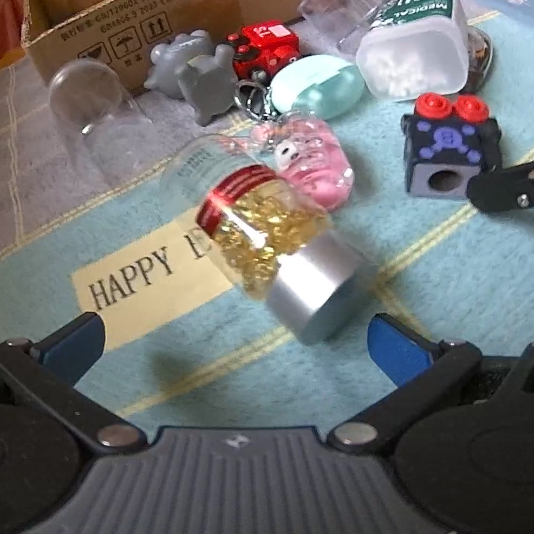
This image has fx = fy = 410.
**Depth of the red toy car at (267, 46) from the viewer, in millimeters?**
That's 247mm.

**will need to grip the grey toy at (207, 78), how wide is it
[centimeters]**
I'd say 3.4cm.

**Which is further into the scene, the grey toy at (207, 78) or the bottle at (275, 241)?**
The grey toy, by depth.

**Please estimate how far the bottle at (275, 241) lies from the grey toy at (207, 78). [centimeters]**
Roughly 12.9cm in a straight line.

